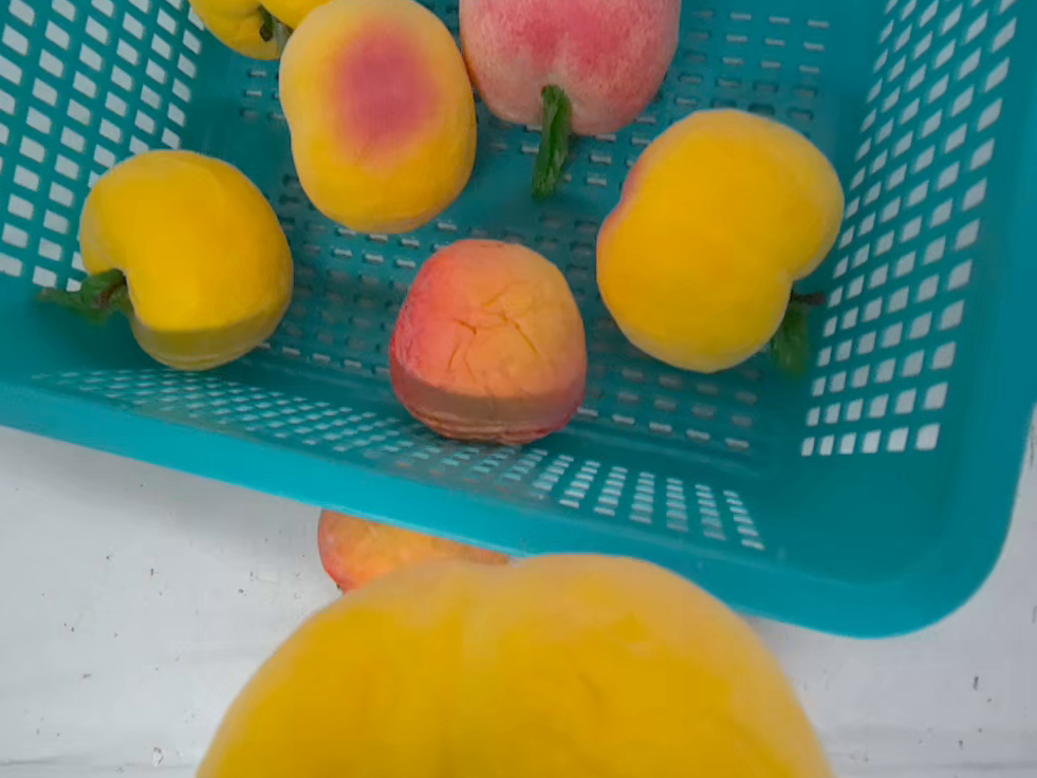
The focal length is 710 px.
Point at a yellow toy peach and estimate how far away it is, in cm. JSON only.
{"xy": [724, 221], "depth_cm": 22.3}
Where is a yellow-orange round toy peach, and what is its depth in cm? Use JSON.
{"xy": [372, 76], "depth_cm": 24.6}
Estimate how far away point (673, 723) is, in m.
0.07
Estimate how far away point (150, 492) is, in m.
0.33
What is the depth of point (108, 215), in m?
0.26
